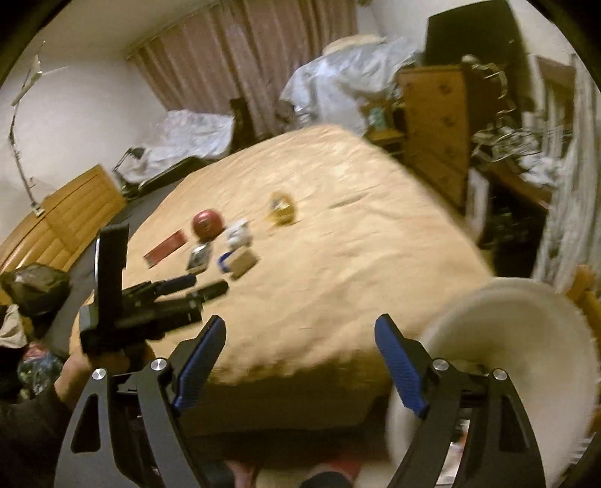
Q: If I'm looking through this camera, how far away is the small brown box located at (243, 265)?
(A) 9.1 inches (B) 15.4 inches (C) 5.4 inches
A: (B) 15.4 inches
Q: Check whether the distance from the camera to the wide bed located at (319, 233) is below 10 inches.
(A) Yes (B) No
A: (B) No
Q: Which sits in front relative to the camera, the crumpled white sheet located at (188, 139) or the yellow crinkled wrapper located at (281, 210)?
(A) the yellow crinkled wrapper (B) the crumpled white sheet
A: (A) the yellow crinkled wrapper
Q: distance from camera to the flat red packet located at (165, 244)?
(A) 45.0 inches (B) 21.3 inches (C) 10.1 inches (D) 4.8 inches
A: (B) 21.3 inches
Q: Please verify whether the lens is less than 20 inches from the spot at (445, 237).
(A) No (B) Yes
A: (B) Yes
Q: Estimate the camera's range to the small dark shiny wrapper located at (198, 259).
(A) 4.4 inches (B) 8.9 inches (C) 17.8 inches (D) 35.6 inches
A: (C) 17.8 inches
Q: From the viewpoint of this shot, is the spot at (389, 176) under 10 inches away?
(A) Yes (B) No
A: (B) No
